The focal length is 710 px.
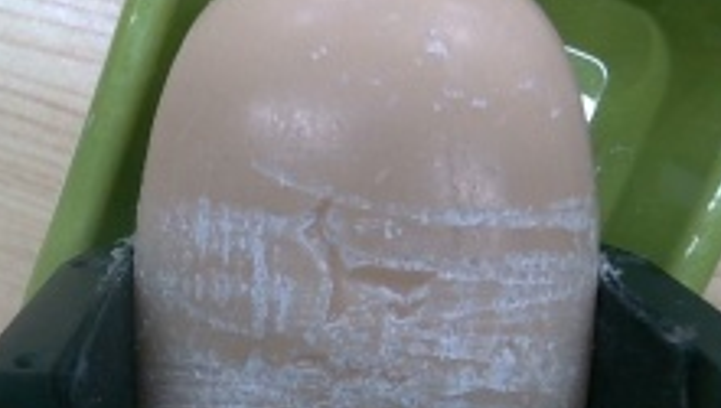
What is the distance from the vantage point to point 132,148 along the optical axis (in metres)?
0.10

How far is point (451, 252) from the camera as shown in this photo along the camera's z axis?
0.07m

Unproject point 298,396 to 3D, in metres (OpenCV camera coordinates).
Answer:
(-0.007, 0.020, 0.073)

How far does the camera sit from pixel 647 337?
0.250 feet

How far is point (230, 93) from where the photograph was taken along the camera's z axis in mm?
74

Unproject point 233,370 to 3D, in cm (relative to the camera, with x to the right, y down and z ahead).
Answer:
(-1.4, 1.8, 7.4)

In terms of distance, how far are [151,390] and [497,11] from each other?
5.7cm

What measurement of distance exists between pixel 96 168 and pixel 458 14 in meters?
0.05

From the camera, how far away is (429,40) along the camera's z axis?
0.07 metres

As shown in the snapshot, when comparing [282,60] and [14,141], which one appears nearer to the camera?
[282,60]

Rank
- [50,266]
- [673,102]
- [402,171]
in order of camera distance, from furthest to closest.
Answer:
1. [673,102]
2. [50,266]
3. [402,171]

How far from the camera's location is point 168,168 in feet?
0.25

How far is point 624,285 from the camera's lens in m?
0.08

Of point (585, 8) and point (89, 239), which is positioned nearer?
point (89, 239)

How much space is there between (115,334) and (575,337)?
51 millimetres

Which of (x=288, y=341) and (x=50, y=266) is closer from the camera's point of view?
(x=288, y=341)

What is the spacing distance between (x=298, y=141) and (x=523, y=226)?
0.080 ft

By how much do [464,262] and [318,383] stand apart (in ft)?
0.06

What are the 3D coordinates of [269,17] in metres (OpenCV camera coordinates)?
(-0.010, -0.019, 0.076)

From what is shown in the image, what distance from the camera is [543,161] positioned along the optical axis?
7.5 centimetres

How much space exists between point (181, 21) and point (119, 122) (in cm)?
1.7

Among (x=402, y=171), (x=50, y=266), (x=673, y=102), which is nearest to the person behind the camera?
(x=402, y=171)

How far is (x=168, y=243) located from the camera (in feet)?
0.25
